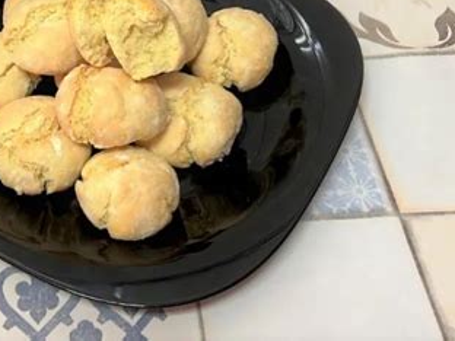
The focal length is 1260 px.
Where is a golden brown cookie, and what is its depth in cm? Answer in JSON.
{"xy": [110, 107], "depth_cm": 66.3}
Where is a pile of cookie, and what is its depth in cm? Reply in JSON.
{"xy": [110, 91], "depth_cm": 66.6}
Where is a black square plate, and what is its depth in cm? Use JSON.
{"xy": [209, 196], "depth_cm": 68.7}
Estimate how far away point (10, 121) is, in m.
0.688
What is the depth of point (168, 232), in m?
0.669
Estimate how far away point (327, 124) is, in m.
0.705
